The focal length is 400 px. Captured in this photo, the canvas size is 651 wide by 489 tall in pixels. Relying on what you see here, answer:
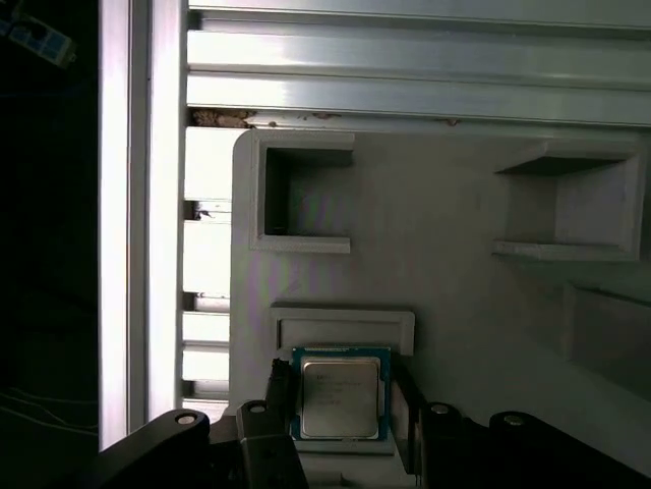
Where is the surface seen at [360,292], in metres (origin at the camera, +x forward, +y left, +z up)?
(0.172, -0.016, -0.017)

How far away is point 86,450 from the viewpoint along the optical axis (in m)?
1.06

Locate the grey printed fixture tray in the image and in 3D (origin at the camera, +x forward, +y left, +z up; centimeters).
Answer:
(457,305), at (17.2, -5.7, -2.3)

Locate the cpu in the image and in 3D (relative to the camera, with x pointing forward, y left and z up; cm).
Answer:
[341, 399], at (15.4, -0.7, -5.6)

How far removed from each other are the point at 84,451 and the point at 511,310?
4.098 feet

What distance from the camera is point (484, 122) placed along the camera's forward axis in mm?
175

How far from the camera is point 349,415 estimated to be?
154 mm

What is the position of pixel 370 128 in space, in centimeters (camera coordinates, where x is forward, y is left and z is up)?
(17.7, -2.1, 5.4)

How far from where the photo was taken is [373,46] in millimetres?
172

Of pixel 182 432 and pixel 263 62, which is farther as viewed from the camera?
pixel 263 62

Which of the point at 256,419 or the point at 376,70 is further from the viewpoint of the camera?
the point at 376,70

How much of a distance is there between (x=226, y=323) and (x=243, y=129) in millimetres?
86

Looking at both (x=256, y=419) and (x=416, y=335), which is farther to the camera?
(x=416, y=335)

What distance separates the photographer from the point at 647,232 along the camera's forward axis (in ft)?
0.55

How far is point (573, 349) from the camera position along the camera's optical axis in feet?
0.56

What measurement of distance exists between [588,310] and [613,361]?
0.88 inches

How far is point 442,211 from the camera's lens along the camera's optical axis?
169mm

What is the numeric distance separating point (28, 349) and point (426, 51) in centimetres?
123.9

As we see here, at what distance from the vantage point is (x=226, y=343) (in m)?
0.18
